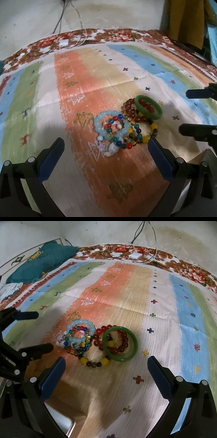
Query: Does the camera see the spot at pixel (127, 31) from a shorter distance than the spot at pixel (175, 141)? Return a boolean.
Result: False
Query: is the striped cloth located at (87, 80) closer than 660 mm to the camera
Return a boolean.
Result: True
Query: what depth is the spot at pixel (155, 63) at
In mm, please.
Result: 403
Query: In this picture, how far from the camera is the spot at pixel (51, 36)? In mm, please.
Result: 605
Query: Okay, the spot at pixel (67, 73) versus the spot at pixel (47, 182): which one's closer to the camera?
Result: spot at pixel (47, 182)
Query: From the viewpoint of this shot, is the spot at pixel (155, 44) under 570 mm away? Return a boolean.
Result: False
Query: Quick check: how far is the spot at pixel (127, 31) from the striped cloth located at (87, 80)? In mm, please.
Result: 846
